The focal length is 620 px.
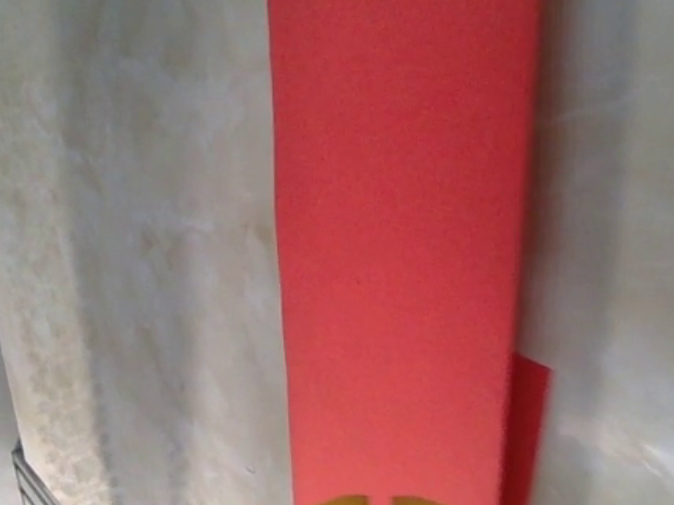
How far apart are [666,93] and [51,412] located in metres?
0.50

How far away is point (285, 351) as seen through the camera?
0.21 m

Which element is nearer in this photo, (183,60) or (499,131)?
(499,131)

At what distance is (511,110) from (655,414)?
6.7cm

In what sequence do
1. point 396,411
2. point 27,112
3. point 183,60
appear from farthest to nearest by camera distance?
point 27,112 → point 183,60 → point 396,411

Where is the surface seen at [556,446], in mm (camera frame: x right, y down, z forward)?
(49, 43, 133)

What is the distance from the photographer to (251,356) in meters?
0.23

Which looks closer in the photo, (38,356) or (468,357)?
(468,357)

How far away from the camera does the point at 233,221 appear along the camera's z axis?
22.2 cm

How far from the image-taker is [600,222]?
0.383ft

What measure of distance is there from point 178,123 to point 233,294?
0.07m

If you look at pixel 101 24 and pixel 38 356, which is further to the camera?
pixel 38 356

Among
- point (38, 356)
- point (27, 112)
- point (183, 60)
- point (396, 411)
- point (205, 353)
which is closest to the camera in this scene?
point (396, 411)

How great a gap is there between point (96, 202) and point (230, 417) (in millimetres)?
139

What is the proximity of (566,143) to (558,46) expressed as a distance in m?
0.02

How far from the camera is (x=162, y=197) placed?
26.3 centimetres

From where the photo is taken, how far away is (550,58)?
0.391 feet

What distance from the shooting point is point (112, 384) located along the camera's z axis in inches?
14.24

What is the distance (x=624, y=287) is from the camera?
0.377 ft

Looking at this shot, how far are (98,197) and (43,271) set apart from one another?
0.14 meters

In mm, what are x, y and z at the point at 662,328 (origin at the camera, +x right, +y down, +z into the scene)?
(61, 14, 110)

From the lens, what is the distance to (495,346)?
13.8cm

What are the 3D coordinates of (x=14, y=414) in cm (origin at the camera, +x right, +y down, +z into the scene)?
(-33.6, 17.0, 65.7)
